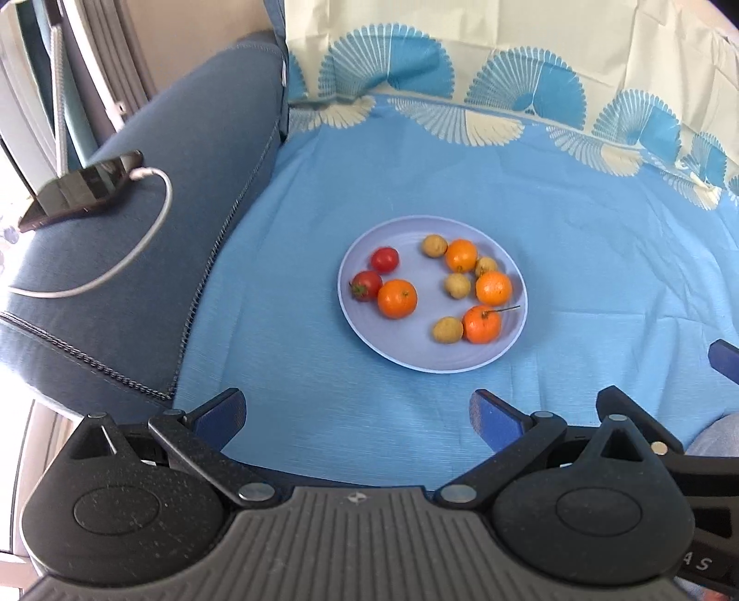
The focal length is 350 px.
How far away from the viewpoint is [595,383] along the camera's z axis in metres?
0.293

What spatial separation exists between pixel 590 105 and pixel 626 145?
0.423 ft

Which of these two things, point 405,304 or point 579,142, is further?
point 579,142

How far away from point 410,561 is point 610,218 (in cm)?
57.0

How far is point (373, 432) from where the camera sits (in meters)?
0.283

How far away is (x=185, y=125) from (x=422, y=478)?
44.8 centimetres

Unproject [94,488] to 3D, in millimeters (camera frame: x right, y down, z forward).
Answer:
(-55, 37, 48)

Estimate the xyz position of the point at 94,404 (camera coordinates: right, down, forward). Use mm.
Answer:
(-191, 68, 186)

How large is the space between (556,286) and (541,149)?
0.319 metres

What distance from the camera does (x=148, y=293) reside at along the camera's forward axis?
0.248m

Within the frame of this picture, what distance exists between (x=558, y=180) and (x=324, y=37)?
1.563ft

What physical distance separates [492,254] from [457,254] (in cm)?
4.7

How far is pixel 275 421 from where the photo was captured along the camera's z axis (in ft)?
0.932

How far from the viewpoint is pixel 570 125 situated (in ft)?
1.806

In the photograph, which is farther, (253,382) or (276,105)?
(276,105)

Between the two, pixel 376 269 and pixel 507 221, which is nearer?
pixel 376 269

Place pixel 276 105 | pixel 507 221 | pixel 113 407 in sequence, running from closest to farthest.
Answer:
pixel 113 407
pixel 507 221
pixel 276 105

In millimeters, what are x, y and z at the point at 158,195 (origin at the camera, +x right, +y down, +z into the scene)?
(-183, -103, 260)

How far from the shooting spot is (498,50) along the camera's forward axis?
0.466m

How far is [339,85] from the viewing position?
0.546 metres

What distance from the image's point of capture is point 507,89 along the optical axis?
525 mm

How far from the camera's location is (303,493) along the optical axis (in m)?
0.060

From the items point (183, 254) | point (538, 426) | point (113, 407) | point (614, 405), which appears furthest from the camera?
point (183, 254)
